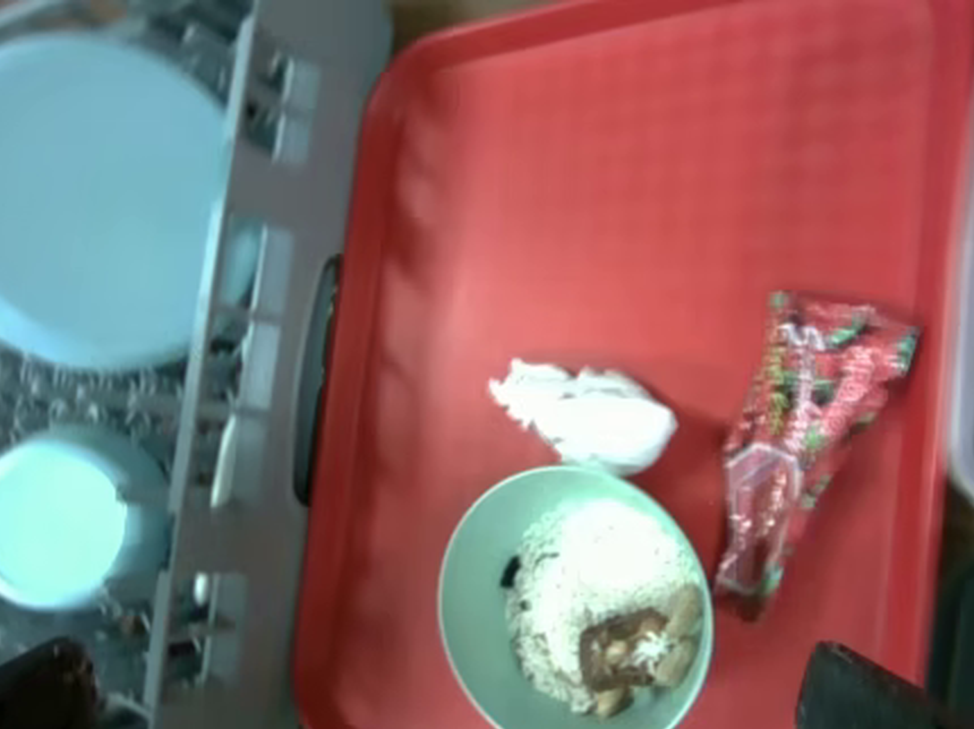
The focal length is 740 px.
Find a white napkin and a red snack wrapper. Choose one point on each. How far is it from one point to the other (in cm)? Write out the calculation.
White napkin: at (592, 410), depth ≈ 32.3 cm
Red snack wrapper: at (839, 347), depth ≈ 29.4 cm
Difference across the image ≈ 9.7 cm
Depth difference = 32.3 − 29.4 = 2.9 cm
Total distance = √(difference across the image² + depth difference²) = √(9.7² + 2.9²) = 10.1 cm
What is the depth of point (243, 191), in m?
0.369
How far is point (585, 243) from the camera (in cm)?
36.3
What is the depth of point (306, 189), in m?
0.403
